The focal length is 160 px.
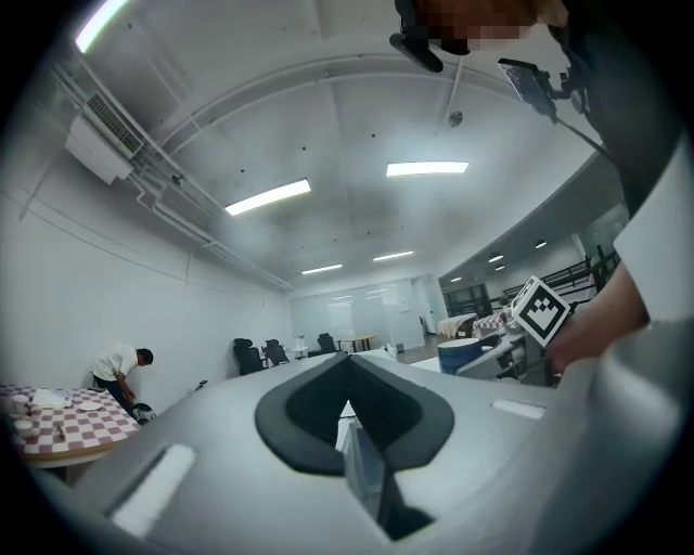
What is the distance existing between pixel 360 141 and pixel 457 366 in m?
3.035

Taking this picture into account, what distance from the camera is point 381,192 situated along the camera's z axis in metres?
3.408

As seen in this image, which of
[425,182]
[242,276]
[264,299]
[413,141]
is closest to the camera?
[413,141]

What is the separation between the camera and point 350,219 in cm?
426.0

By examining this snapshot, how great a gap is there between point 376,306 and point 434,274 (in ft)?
8.454

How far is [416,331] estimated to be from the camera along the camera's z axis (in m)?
5.389

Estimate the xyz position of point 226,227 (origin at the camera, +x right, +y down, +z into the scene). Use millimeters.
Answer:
(-2891, -1166, 3311)

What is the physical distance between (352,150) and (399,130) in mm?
824

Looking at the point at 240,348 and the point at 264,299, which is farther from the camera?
the point at 264,299

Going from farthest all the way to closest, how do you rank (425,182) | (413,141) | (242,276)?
(242,276), (425,182), (413,141)

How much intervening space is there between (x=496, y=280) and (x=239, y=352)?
31.222 ft

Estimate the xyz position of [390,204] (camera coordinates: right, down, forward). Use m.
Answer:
(1.098, -1.801, 3.855)

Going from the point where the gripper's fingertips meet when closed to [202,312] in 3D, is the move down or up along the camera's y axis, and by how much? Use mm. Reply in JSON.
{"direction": "down", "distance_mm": 639}

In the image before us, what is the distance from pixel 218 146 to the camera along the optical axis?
1.663 metres

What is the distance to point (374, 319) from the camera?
562.8 cm

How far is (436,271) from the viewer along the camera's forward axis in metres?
5.879

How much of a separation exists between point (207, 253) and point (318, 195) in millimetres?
2633

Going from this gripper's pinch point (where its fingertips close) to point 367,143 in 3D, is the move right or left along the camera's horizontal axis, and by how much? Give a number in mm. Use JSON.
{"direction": "right", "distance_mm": 316}

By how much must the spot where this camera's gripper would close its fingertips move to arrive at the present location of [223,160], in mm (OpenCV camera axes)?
(-1972, -1889, 1811)

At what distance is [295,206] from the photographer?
3411 millimetres

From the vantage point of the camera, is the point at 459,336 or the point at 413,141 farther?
the point at 459,336

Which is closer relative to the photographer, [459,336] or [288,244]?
[459,336]

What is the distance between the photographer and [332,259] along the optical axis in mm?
6057

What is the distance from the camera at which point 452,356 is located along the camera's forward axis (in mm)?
214

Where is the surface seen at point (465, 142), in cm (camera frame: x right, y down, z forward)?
(218.8, -246.8, 212.0)

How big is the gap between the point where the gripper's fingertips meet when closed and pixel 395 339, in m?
5.913

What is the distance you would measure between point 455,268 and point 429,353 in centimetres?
274.4
